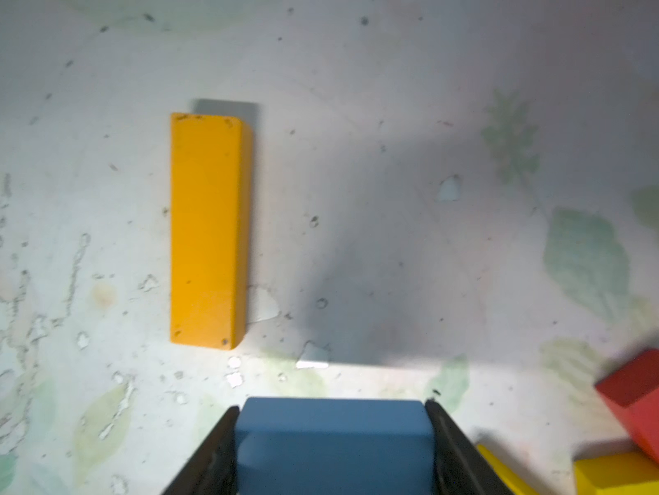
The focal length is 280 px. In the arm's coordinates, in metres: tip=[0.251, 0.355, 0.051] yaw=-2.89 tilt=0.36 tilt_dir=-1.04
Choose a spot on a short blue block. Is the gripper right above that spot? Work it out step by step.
Short blue block: pixel (334, 445)
Going straight down, the gripper lands at: (325, 412)
Offset right in the picture ≈ 0.004 m
Offset up in the picture ≈ 0.005 m, after correcting for the viewing angle (in raw pixels, the point is below the landing spot)
Picture right, in the arm's axes = (cos(yaw), sin(yaw)) = (cos(-2.89), sin(-2.89)) = (-0.969, -0.249)
Picture up, in the arm's axes = (-sin(yaw), cos(yaw)) = (0.249, -0.969)
Move = offset right × picture right + offset up × picture up = 0.004 × (-0.969, -0.249) + 0.005 × (0.249, -0.969) = (-0.003, -0.006) m
Target = tip + move = (0.251, 0.355) + (-0.003, -0.006) = (0.248, 0.349) m
Distance to move = √((-0.003)² + (-0.006)²) = 0.007 m
Lined up (within 0.02 m)? 0.007 < 0.02, so yes
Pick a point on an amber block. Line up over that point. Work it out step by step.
Amber block: pixel (206, 227)
Going straight down, the gripper lands at: (325, 412)
Offset right in the picture ≈ -0.051 m
Offset up in the picture ≈ 0.058 m
Picture right, in the arm's axes = (cos(yaw), sin(yaw)) = (cos(-2.89), sin(-2.89)) = (-0.969, -0.249)
Picture up, in the arm's axes = (-sin(yaw), cos(yaw)) = (0.249, -0.969)
Move = offset right × picture right + offset up × picture up = -0.051 × (-0.969, -0.249) + 0.058 × (0.249, -0.969) = (0.064, -0.044) m
Target = tip + move = (0.251, 0.355) + (0.064, -0.044) = (0.315, 0.311) m
Distance to move = √(0.064² + (-0.044)²) = 0.078 m
Lined up to begin with (within 0.02 m)? 0.078 ≥ 0.02, so no
